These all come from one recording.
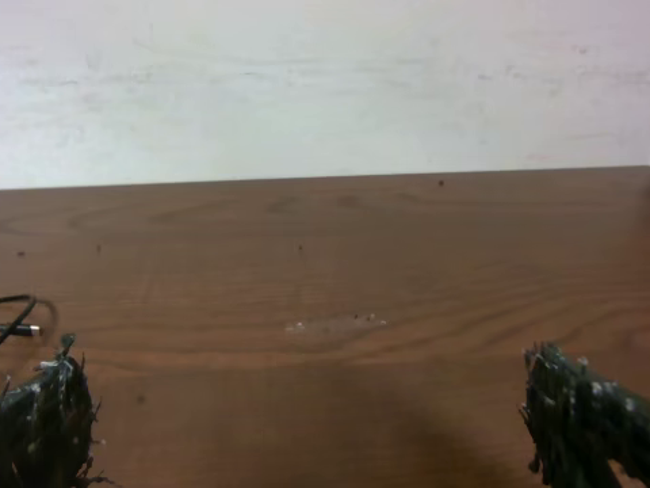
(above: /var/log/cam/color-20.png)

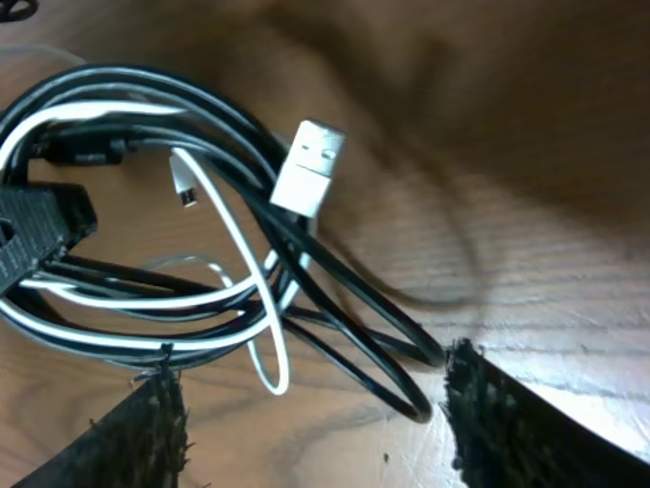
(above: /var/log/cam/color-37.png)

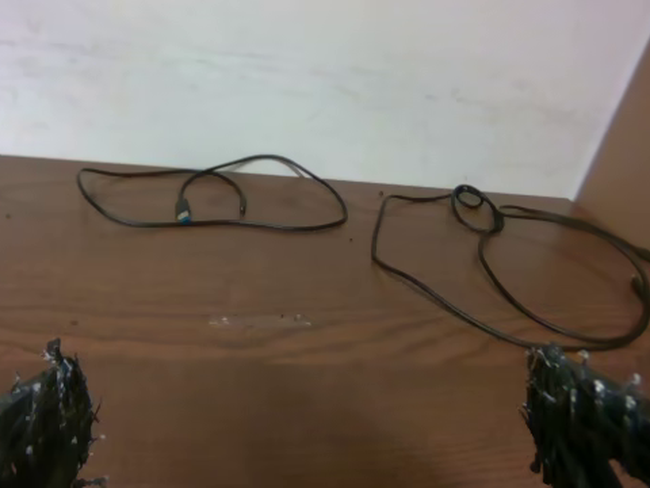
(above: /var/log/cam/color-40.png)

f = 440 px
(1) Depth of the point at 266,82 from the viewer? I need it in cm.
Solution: 54.8
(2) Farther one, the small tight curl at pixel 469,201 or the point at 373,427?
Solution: small tight curl at pixel 469,201
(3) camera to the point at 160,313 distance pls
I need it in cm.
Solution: 34.1
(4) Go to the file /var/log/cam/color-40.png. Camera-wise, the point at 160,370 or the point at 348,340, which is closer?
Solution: point at 160,370
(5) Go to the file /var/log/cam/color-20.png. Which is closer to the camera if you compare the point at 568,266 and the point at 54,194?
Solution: point at 568,266
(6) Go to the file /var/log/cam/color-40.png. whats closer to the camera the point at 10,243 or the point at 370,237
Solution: point at 10,243
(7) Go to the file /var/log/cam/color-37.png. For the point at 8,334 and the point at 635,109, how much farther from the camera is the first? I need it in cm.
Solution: 23.1
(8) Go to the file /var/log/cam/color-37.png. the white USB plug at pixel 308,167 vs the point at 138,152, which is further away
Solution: point at 138,152
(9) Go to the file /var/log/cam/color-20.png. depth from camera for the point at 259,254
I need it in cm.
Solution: 45.2
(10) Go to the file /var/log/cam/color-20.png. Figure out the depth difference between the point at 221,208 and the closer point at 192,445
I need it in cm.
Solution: 27.5
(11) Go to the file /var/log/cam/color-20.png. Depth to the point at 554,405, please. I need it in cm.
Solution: 8.4
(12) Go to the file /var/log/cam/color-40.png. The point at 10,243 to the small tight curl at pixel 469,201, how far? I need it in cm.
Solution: 55.3
